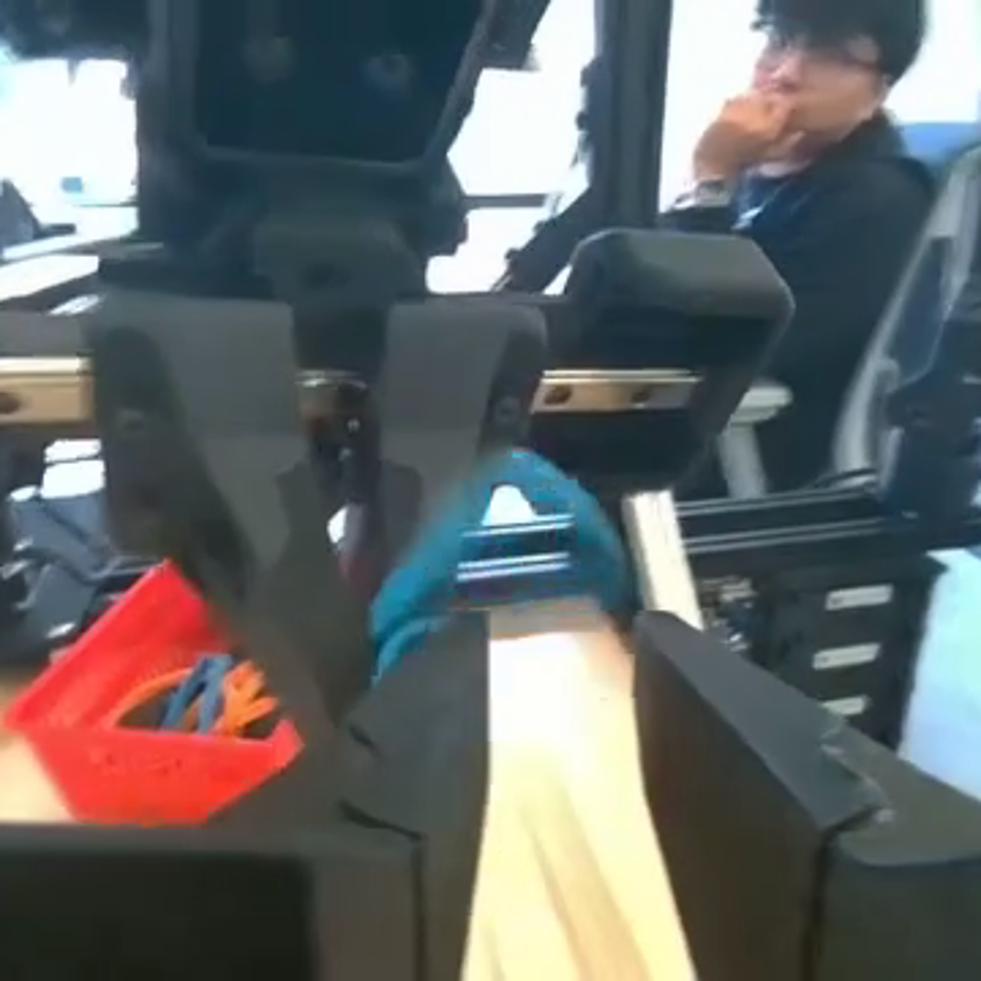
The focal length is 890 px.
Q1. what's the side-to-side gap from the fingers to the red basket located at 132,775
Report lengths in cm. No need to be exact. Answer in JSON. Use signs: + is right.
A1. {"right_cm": -15}

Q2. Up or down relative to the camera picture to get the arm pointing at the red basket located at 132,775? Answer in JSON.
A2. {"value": "down"}

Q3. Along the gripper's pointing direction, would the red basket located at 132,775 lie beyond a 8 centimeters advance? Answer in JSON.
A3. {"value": true}

